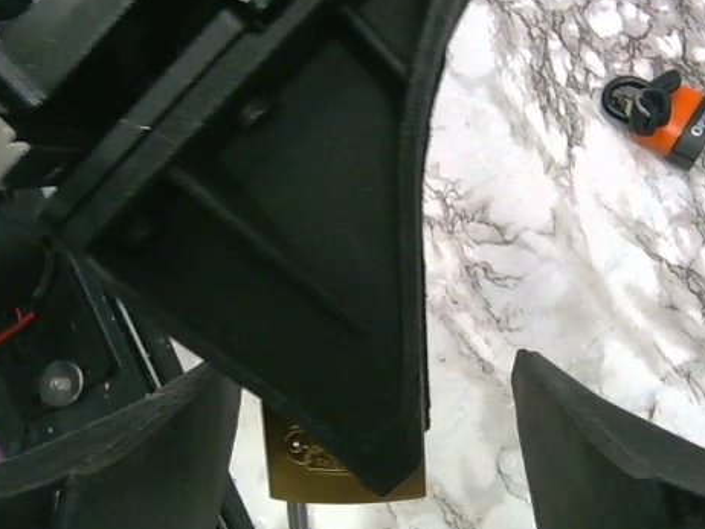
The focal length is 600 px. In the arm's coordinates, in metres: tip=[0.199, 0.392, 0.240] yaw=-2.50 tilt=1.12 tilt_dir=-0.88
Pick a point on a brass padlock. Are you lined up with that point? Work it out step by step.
Brass padlock: pixel (310, 467)
Where the gripper would land if it went straight down: (376, 365)
Offset right in the image: about -0.014 m
Offset up in the image: about -0.025 m
Image right, in the arm's axes = (cos(yaw), sin(yaw)) = (cos(-2.50), sin(-2.50)) = (-0.801, -0.598)
Image up, in the arm's axes = (-sin(yaw), cos(yaw)) = (0.598, -0.801)
Move = offset right * image right + offset up * image up = -0.014 * (-0.801, -0.598) + (-0.025) * (0.598, -0.801) = (-0.004, 0.028) m
New position = tip + move = (0.199, 0.392) + (-0.004, 0.028) = (0.195, 0.420) m
Length of the move = sqrt((-0.004)^2 + 0.028^2) = 0.028 m
Lined up (within 0.02 m)? 0.028 >= 0.02, so no
